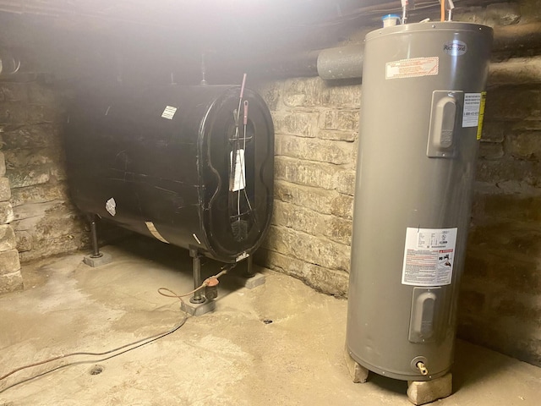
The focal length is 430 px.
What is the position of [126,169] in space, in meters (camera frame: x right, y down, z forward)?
(-0.81, -0.19, 2.43)

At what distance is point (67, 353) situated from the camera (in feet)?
6.47

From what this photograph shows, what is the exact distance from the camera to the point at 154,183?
2305 millimetres

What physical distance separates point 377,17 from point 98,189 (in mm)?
1874

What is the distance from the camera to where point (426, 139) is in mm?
1424

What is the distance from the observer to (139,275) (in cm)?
280

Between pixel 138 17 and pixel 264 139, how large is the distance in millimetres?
965

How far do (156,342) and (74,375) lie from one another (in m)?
0.37

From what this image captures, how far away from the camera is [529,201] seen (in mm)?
1777

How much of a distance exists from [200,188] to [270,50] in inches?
38.2

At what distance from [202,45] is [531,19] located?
184 centimetres

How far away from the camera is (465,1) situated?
179cm

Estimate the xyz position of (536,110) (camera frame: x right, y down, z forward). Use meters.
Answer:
(1.04, -0.36, 1.70)

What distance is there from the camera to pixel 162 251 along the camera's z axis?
317cm

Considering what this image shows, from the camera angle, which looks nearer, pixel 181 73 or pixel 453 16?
pixel 453 16

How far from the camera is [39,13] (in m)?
2.12

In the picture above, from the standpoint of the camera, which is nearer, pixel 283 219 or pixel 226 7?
pixel 226 7

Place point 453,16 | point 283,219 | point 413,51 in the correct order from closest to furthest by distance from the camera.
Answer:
point 413,51 < point 453,16 < point 283,219

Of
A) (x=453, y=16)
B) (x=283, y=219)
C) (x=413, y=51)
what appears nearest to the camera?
(x=413, y=51)

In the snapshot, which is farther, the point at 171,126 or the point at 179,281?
the point at 179,281

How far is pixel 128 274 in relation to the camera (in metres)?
2.82

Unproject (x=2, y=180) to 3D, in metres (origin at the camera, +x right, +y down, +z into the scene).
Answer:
(-1.54, -0.13, 2.47)

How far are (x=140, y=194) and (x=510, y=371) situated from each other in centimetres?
198
